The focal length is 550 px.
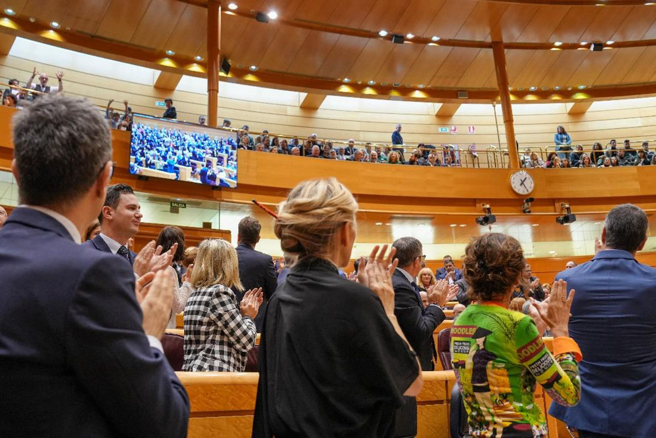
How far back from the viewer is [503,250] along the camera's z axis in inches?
70.9

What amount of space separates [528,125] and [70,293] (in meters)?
18.2

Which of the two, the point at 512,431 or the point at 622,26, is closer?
the point at 512,431

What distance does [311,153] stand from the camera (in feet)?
41.2

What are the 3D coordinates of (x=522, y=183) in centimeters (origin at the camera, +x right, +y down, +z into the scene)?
(473, -87, 1344)

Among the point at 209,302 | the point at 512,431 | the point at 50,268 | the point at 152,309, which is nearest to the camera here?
the point at 50,268

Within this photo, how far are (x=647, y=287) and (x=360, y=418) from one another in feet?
4.32

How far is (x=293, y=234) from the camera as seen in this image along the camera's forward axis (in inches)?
59.5

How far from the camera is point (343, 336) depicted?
134 cm

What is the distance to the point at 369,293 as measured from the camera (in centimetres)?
139

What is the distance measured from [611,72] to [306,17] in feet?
29.0

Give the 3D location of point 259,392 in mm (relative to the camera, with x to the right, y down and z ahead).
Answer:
(-189, 475, 1516)

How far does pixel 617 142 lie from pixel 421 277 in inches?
536

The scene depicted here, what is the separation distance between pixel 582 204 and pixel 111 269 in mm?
14505

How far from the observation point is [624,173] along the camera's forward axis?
45.3ft

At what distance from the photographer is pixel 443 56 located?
14.1m

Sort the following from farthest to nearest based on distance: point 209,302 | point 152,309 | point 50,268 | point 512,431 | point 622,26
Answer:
point 622,26
point 209,302
point 512,431
point 152,309
point 50,268

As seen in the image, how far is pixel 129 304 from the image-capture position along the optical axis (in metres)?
0.99

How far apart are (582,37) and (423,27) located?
166 inches

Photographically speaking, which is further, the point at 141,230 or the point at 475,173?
the point at 475,173

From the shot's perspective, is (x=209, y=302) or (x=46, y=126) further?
(x=209, y=302)

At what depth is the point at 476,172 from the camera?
13.5m

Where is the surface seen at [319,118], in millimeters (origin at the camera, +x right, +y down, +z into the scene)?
(-250, -2956, 16250)
